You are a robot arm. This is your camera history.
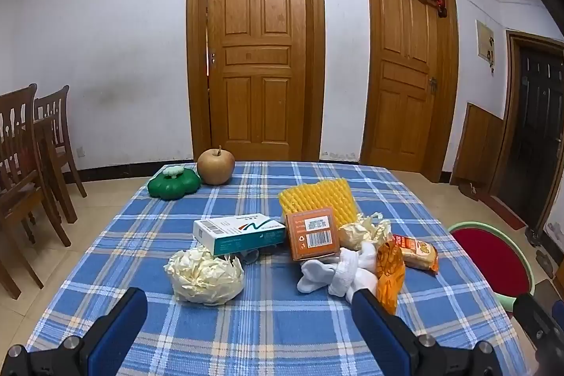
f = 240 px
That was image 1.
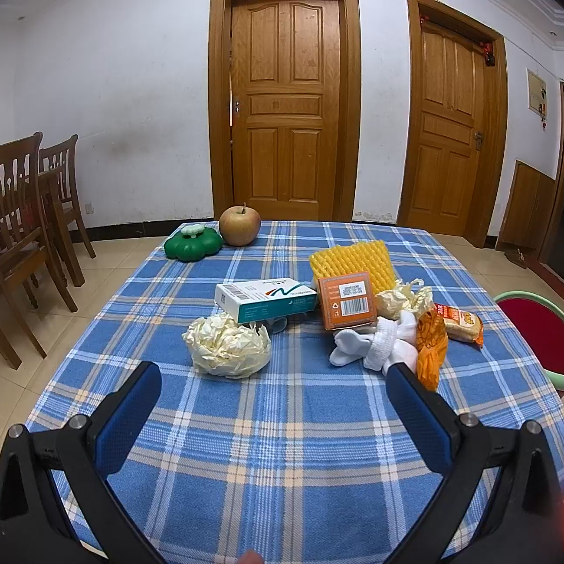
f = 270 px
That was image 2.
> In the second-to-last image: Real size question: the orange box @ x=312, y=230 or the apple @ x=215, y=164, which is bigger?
apple
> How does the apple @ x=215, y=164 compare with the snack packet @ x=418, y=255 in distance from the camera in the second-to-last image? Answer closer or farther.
farther
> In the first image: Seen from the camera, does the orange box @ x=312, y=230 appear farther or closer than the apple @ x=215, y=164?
closer
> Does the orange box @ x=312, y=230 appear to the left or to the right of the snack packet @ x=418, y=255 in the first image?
left
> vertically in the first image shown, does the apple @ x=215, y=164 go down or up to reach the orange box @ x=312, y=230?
down
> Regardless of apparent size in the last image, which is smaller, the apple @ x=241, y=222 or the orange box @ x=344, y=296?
orange box
